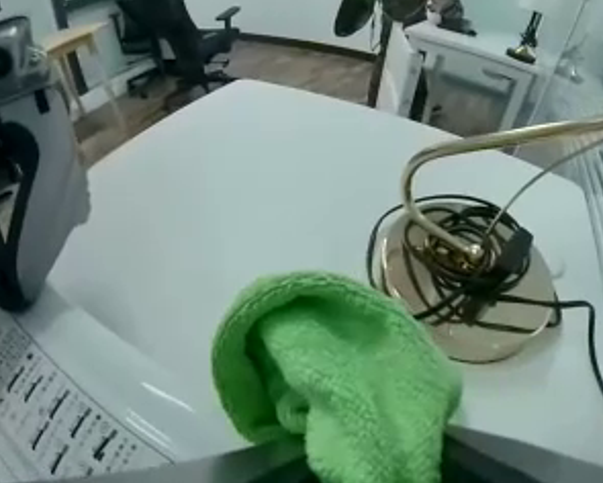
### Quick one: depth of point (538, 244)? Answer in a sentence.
Point (538, 244) sits 0.264m from the camera.

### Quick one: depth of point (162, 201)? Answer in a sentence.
Point (162, 201) sits 0.327m from the camera.

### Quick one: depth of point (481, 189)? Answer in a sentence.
Point (481, 189) sits 0.323m from the camera.

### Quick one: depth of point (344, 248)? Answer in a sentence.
Point (344, 248) sits 0.270m from the camera.

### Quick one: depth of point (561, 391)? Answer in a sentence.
Point (561, 391) sits 0.161m from the camera.

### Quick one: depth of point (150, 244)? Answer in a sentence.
Point (150, 244) sits 0.288m from the camera.

